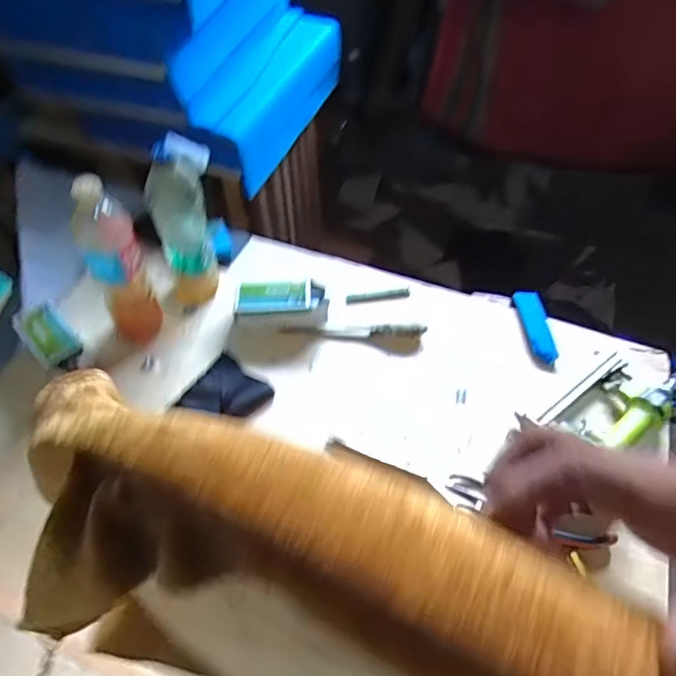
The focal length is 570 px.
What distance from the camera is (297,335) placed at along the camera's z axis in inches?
35.76

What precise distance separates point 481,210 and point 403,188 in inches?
10.01

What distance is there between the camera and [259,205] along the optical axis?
1.263 meters

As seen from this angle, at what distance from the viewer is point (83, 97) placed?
1.006 metres

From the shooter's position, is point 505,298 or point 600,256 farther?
point 600,256

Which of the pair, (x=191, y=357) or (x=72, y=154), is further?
(x=72, y=154)

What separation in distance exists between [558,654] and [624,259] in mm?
1712

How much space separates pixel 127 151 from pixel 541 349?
847mm

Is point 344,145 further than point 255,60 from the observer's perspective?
Yes

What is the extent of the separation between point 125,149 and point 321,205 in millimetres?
619

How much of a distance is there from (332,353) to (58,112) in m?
0.758

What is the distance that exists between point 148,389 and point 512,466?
0.681 metres

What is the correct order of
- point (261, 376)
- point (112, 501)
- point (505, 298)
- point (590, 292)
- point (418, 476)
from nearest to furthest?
point (112, 501) → point (418, 476) → point (261, 376) → point (505, 298) → point (590, 292)

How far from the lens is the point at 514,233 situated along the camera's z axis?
165.7 cm

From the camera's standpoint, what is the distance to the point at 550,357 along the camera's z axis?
880 millimetres

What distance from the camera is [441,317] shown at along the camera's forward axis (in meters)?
0.917

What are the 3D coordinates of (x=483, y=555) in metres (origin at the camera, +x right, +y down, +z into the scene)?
(0.057, 0.085, 0.221)

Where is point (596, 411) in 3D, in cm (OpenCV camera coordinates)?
(36.8, 10.4, 81.0)

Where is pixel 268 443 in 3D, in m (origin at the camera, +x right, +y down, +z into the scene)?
(-0.033, 0.050, 0.267)

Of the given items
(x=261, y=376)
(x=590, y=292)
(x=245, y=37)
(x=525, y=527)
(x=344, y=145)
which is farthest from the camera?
(x=344, y=145)

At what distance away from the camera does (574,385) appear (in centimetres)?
84.4

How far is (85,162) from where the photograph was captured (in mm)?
1214

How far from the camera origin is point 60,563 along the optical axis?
29.9 cm
